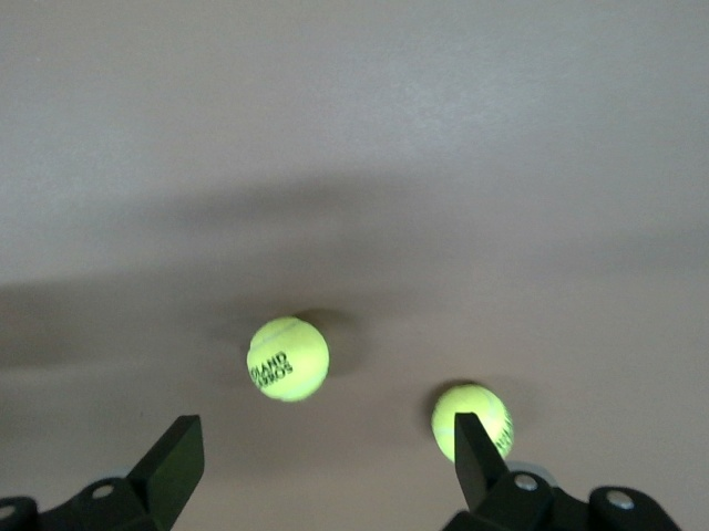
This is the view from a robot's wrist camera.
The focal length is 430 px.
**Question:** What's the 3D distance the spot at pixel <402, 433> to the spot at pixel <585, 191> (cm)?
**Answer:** It's about 27.6cm.

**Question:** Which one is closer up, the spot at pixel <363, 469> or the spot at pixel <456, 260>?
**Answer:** The spot at pixel <456, 260>, I think.

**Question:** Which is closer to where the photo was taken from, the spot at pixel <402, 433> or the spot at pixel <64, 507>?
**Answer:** The spot at pixel <64, 507>, by the look of it.

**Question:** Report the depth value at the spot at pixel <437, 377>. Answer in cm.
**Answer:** Looks like 40.2cm.

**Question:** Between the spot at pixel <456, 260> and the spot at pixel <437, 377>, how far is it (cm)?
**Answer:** About 11.5cm apart.

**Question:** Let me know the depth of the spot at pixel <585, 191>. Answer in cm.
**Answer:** The spot at pixel <585, 191> sits about 34.8cm away.

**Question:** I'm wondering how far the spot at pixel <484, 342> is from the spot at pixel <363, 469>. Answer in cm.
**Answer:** ~18.2cm

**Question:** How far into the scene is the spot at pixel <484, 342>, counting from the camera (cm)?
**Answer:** Estimated at 39.0cm.

